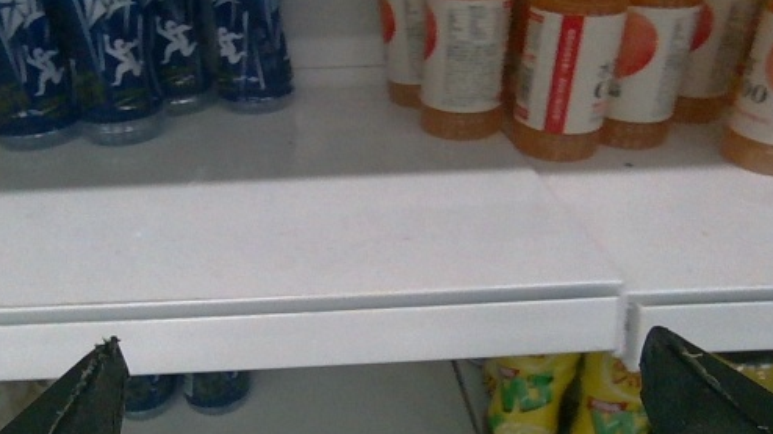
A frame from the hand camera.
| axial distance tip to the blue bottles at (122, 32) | 0.393 m |
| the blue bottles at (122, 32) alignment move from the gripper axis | left by 0.151 m; down by 0.035 m |
